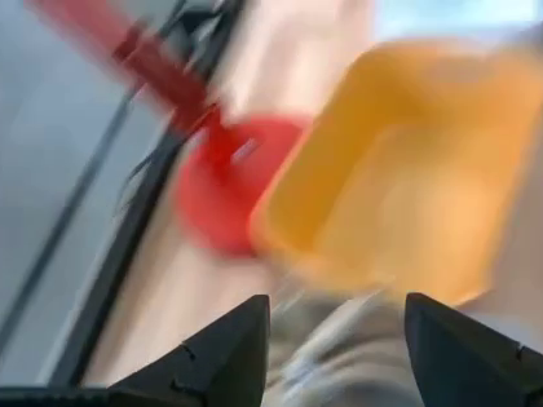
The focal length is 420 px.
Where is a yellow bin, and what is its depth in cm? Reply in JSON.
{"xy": [379, 215], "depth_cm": 33.8}
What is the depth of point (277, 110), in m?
0.43
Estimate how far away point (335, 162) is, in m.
0.34
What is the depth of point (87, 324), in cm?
34.1
